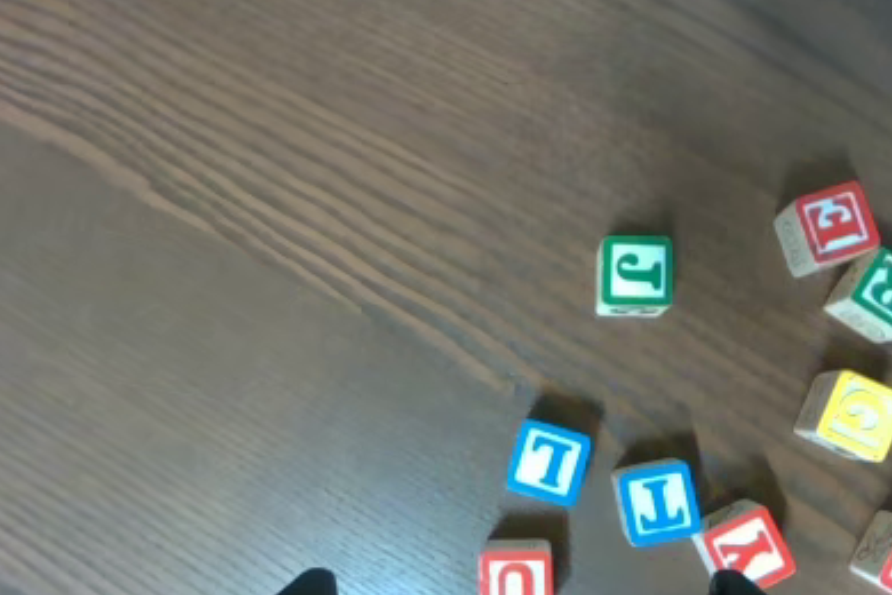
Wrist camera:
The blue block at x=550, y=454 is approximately 3.1 cm in width.
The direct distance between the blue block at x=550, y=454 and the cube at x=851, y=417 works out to 12.7 cm.
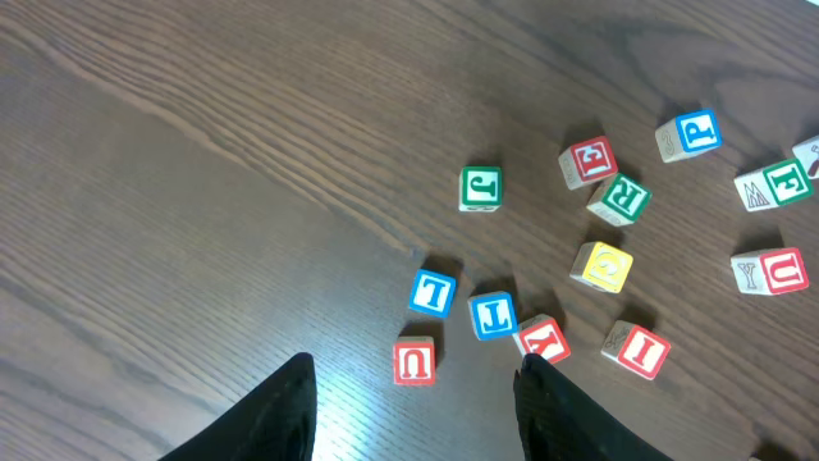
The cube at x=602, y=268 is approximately 3.7 cm in width.
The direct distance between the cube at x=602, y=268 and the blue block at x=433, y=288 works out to 12.7 cm.
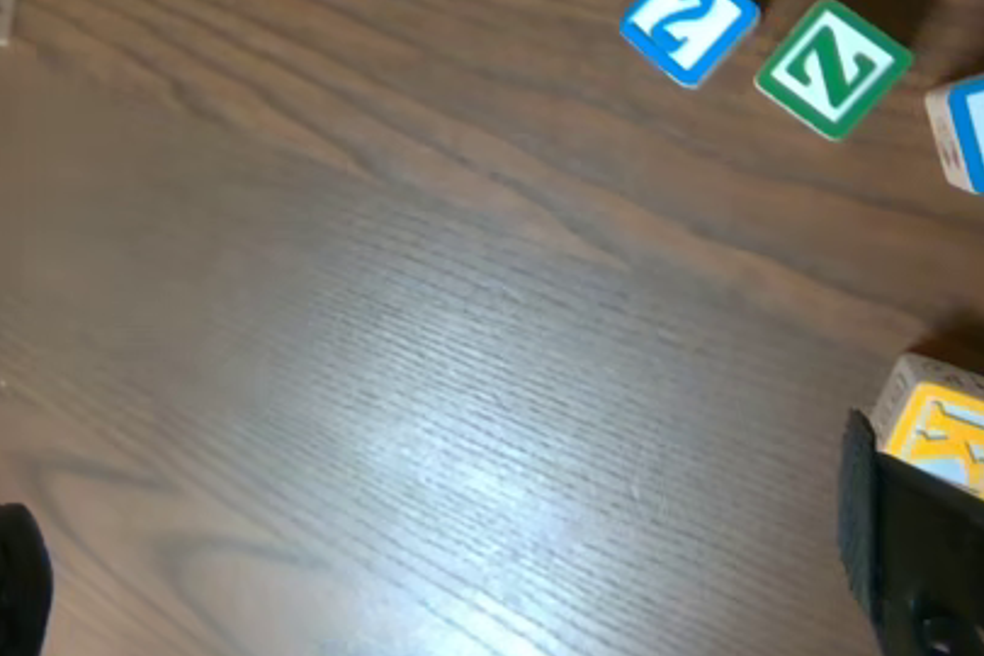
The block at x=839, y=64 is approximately 3.0 cm in width.
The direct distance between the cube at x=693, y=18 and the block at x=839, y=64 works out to 4.2 cm.
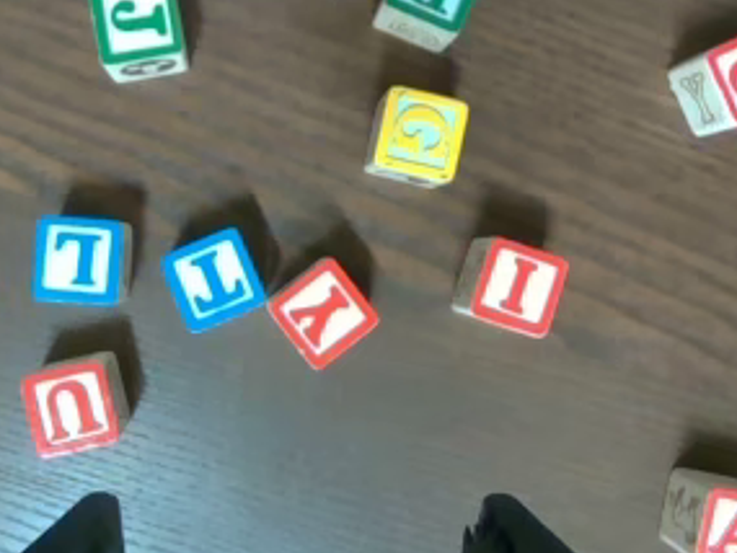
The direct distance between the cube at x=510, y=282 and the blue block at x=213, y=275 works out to 10.9 cm.
